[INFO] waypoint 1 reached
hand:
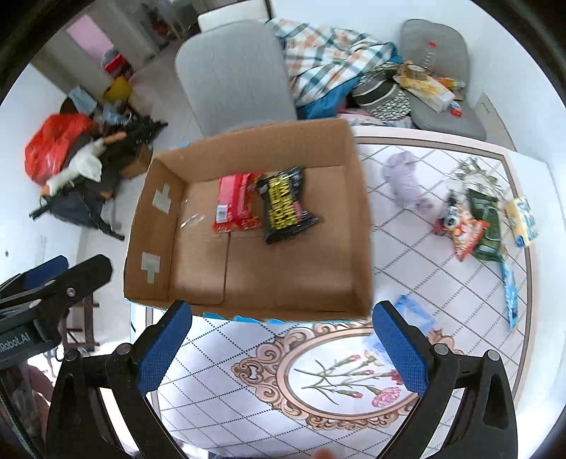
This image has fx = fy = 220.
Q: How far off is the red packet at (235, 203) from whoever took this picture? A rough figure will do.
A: around 338 millimetres
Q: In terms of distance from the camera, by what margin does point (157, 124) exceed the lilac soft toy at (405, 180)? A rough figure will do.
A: around 1229 millimetres
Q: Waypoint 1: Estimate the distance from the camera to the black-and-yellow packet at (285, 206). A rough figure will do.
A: around 325 millimetres
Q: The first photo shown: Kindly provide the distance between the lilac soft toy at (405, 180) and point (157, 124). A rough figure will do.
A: around 2017 millimetres
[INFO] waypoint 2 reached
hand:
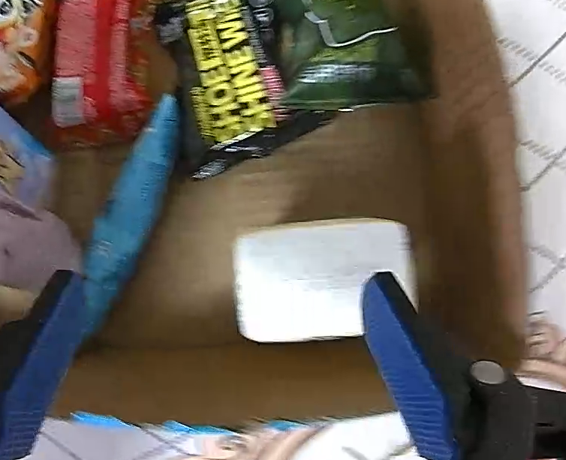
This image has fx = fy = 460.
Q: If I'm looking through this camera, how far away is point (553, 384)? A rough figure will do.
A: around 272 millimetres
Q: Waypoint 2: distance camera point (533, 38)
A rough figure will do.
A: around 268 millimetres
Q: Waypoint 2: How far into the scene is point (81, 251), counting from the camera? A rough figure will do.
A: around 272 millimetres
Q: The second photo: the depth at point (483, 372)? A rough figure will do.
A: around 82 millimetres
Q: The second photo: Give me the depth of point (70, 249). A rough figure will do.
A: around 245 millimetres
